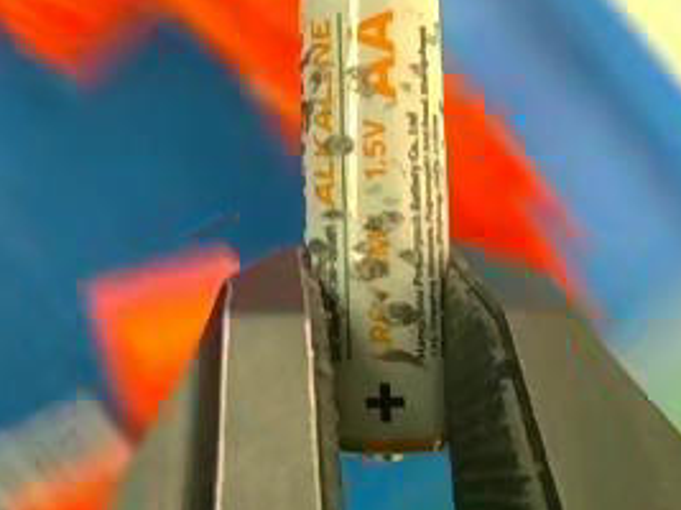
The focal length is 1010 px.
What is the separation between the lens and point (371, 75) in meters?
0.100

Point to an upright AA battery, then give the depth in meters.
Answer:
(373, 223), 0.097 meters

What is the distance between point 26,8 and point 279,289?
14.6 cm

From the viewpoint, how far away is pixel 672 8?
246mm

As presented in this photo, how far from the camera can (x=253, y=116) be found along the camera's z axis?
207 mm

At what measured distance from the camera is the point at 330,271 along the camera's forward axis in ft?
0.319

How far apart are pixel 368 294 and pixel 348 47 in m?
0.025

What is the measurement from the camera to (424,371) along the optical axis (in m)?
0.095

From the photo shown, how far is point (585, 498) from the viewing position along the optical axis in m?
0.067

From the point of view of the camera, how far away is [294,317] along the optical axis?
3.27 inches

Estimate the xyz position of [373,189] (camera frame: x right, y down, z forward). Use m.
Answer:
(0.003, -0.006, 0.098)

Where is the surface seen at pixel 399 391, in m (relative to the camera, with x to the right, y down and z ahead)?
(0.005, 0.012, 0.094)

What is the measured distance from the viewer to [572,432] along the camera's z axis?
71 mm
